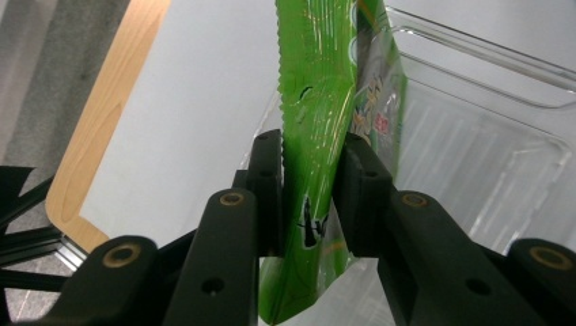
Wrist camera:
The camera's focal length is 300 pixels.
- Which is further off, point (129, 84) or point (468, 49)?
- Point (129, 84).
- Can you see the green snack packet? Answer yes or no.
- Yes.
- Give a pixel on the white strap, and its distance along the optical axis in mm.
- This photo doesn't show any white strap.
